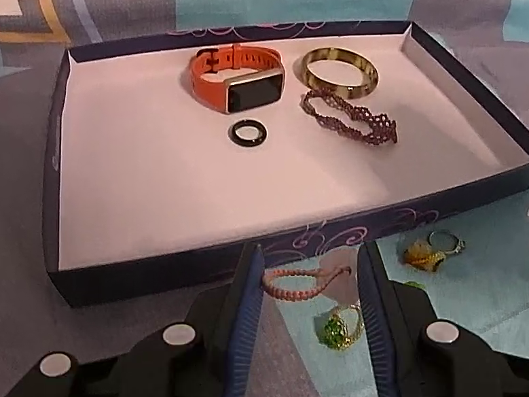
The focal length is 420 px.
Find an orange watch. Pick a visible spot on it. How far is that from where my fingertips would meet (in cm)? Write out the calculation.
Where the fingertips would meet: at (307, 257), depth ~ 13.1 cm
Orange watch: at (262, 88), depth ~ 27.5 cm
Ahead = object depth - fingertip depth = 27.5 - 13.1 = 14.4 cm
Right of the fingertips ~ -3.0 cm
Down from the fingertips ~ -7.5 cm
Straight-line distance = sqrt(ahead**2 + right**2 + down**2) = sqrt(14.4**2 + (-3.0)**2 + (-7.5)**2) = 16.5 cm
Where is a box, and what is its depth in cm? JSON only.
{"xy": [153, 198], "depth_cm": 21.4}
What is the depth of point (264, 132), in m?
0.26
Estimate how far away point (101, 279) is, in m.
0.15
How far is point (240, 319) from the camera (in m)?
0.09
